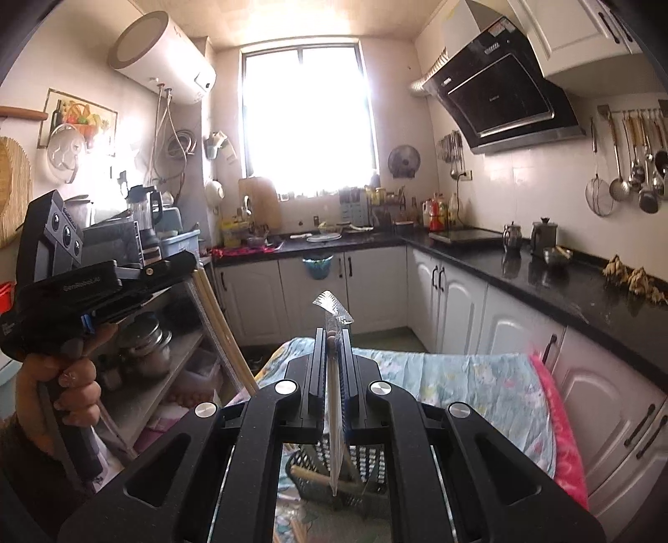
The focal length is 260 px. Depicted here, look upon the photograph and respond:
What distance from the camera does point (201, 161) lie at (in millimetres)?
1566

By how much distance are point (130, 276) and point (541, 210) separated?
59.05 inches

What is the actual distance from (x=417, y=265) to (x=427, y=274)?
146 mm

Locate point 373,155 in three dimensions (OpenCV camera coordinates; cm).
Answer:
(34.7, -100.7, 199.5)

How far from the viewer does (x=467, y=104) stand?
42.50 inches

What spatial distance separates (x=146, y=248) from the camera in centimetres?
86.9

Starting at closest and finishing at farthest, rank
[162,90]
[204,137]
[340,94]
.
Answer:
[162,90] → [204,137] → [340,94]

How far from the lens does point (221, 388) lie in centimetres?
121.6

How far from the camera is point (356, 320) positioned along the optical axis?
1716 mm

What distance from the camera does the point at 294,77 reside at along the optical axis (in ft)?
5.901

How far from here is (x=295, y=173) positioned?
2003 mm

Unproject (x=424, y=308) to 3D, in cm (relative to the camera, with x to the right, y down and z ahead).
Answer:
(55.2, 20.1, 145.9)

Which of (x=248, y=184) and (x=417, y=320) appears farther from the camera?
(x=248, y=184)

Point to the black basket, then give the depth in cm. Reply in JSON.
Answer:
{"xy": [373, 461], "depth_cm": 29.8}

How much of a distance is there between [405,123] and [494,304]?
5.943 feet

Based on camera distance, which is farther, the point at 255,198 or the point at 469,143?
the point at 255,198

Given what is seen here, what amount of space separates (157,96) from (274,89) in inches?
41.87

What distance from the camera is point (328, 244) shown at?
160.3 centimetres
